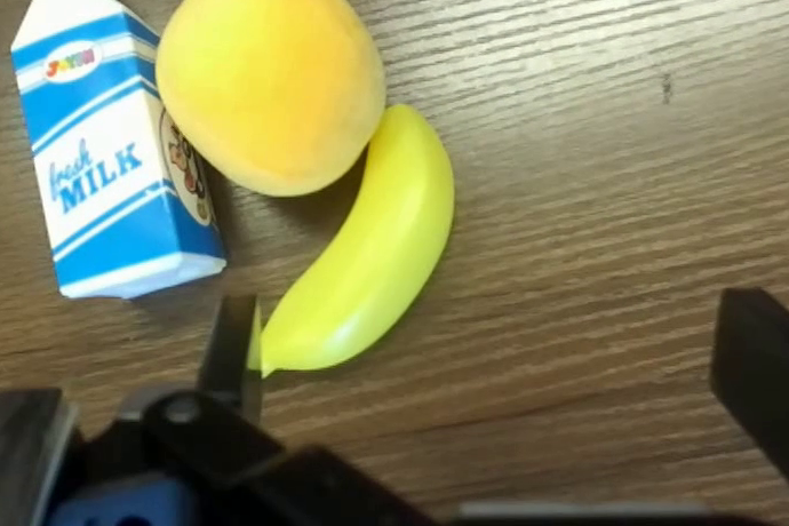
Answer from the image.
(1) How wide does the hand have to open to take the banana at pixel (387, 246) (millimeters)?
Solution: The span of the banana at pixel (387, 246) from edge to edge is 31 mm.
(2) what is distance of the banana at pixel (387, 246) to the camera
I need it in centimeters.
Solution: Measured from the camera, the banana at pixel (387, 246) is 24.6 cm away.
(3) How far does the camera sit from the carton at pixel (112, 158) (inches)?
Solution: Measured from the camera, the carton at pixel (112, 158) is 9.4 in away.
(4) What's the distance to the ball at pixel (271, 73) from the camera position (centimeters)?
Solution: Looking through the camera, the ball at pixel (271, 73) is about 21.8 cm away.
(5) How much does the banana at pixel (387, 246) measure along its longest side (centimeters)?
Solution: In real life, the banana at pixel (387, 246) is about 8.1 cm long.
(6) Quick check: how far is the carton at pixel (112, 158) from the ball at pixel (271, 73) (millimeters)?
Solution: The carton at pixel (112, 158) and the ball at pixel (271, 73) are 56 mm apart.
